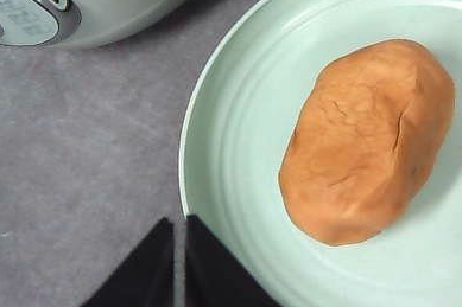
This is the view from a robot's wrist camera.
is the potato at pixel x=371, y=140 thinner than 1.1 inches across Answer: no
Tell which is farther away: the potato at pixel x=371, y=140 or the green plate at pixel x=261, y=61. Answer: the green plate
